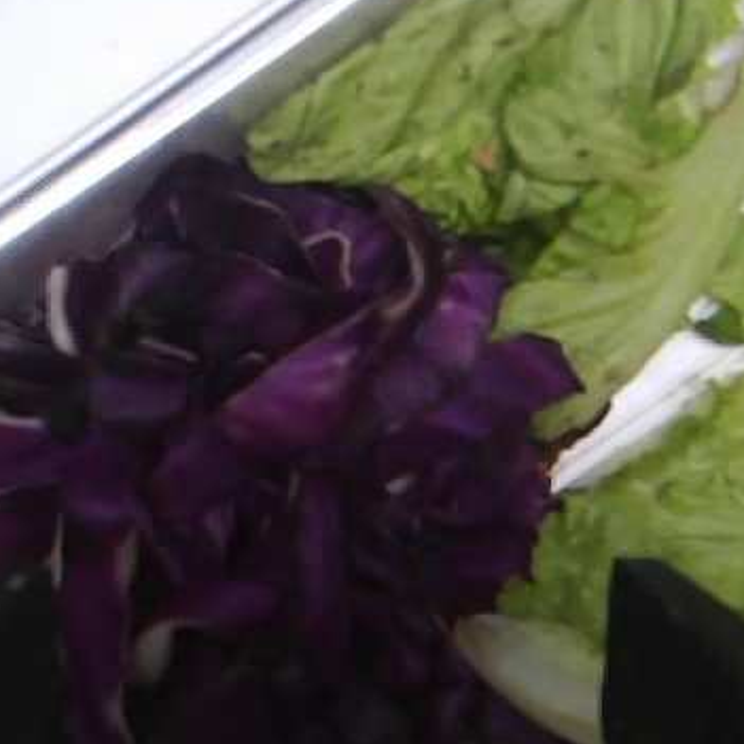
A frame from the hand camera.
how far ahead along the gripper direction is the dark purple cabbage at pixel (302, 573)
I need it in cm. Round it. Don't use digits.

four centimetres

